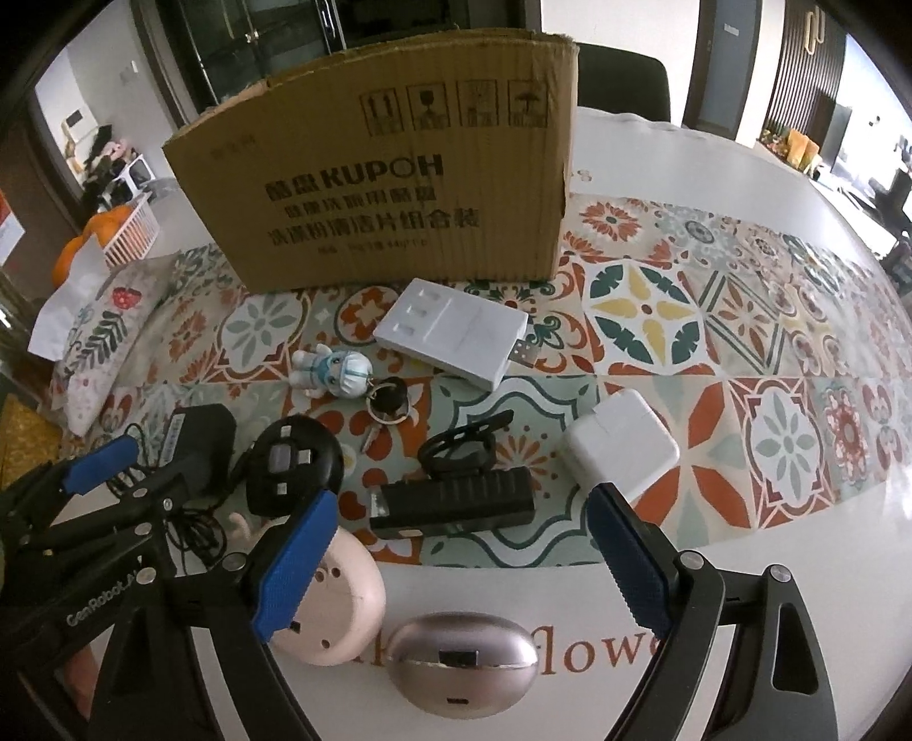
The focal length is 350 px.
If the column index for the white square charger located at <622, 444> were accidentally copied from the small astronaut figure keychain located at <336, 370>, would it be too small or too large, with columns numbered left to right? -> too small
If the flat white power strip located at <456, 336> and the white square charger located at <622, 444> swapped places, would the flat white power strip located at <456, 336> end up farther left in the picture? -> no
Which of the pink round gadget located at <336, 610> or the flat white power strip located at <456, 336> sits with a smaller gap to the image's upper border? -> the flat white power strip
